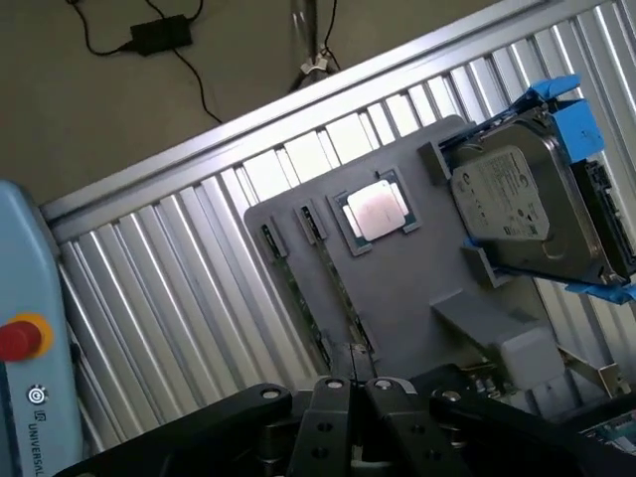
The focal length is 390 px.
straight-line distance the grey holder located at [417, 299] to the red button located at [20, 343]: 31.5 cm
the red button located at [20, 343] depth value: 28.9 cm
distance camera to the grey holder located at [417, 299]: 34.1 cm
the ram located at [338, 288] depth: 33.8 cm
